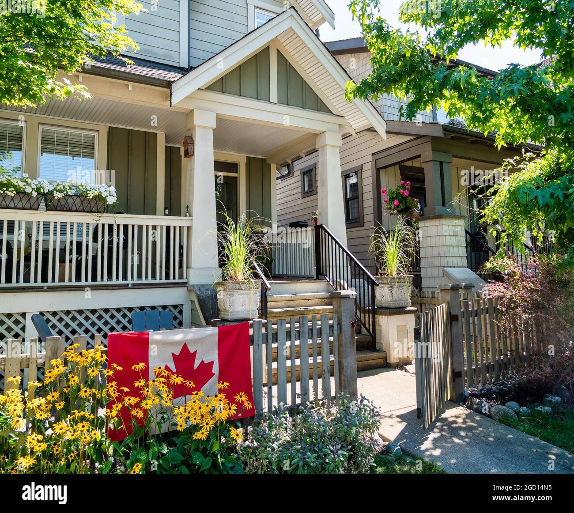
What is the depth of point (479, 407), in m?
4.531
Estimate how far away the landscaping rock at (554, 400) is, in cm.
466.4
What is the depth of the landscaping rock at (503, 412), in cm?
430.1
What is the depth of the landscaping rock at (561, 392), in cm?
491.0
